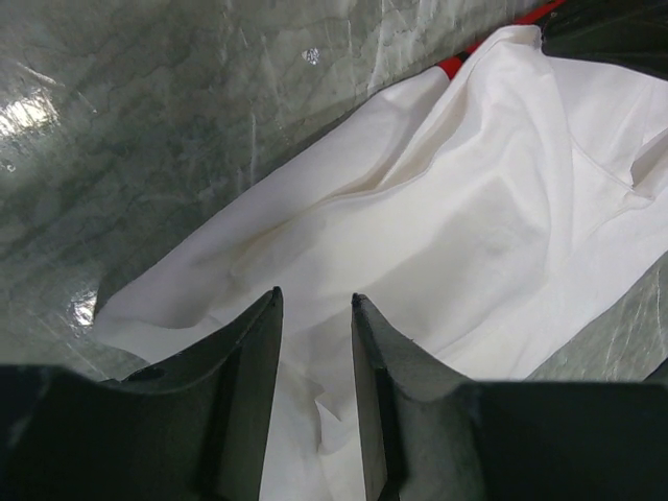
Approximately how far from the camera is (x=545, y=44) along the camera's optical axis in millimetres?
167

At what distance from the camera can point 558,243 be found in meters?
0.256

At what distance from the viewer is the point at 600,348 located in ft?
1.202

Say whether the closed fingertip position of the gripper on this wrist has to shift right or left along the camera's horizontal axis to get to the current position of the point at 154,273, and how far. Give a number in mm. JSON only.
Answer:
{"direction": "left", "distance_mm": 50}

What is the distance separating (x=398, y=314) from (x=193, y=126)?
12.2cm

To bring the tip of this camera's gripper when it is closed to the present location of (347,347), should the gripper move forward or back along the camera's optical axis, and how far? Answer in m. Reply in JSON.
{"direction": "forward", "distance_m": 0.051}

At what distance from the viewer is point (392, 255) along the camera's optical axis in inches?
8.17

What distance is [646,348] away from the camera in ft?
1.363

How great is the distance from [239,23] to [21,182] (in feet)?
0.304

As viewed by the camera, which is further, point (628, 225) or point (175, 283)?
point (628, 225)

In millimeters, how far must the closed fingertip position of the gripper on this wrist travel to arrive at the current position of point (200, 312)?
40

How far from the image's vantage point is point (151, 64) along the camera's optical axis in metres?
0.139

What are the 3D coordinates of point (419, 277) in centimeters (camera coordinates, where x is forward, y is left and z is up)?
(20.4, -4.3, -1.2)

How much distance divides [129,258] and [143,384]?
105mm

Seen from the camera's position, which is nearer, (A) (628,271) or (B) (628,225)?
(B) (628,225)

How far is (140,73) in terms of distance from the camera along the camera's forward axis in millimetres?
139

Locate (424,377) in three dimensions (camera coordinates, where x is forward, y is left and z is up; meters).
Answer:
(0.077, -0.017, -0.023)

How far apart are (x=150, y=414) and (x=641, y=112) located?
1.087 feet

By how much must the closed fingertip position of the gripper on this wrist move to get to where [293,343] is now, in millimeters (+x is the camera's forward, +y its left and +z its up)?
(53, 13, -27)

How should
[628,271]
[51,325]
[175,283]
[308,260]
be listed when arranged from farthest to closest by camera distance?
[628,271], [308,260], [51,325], [175,283]

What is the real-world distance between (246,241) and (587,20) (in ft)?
0.500

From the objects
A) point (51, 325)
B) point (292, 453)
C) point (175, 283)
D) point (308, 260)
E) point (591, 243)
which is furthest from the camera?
point (591, 243)

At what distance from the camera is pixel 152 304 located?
126 millimetres

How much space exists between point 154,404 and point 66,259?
0.413ft

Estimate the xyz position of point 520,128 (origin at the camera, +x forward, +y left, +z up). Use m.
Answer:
(0.208, -0.096, 0.064)

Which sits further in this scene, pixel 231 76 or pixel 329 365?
pixel 329 365

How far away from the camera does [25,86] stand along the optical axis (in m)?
0.126
